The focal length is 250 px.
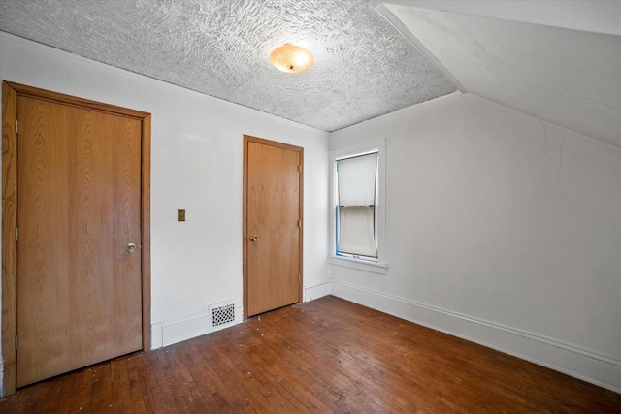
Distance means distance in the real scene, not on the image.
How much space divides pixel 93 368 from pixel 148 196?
1469 millimetres

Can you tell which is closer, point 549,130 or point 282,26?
point 282,26

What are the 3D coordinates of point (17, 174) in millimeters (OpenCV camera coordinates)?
(-2112, -238, 1807)

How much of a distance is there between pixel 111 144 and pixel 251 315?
2280mm

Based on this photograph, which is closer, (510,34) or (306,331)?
(510,34)

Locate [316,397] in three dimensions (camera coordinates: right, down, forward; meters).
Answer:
(0.04, 1.32, 1.73)

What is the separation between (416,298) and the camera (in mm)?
2891

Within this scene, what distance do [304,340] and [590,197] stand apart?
8.83ft

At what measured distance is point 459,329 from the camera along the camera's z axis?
8.41 feet

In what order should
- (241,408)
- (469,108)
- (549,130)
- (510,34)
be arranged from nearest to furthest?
1. (510,34)
2. (241,408)
3. (549,130)
4. (469,108)

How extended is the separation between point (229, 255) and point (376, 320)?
6.16 ft

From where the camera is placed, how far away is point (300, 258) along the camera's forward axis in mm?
3533

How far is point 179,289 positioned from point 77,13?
224 centimetres

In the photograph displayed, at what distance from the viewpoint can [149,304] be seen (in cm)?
231

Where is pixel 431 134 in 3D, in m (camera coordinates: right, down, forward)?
(1.36, -0.82, 2.82)

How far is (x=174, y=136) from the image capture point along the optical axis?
2477 millimetres

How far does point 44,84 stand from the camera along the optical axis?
1.89 metres

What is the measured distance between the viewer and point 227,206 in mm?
2830

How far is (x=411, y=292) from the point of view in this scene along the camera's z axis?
2.93 m

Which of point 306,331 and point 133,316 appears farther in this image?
point 306,331

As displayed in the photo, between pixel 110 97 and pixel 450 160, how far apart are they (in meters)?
3.29

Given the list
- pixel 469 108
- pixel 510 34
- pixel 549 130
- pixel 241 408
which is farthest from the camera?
pixel 469 108

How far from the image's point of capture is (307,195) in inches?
144
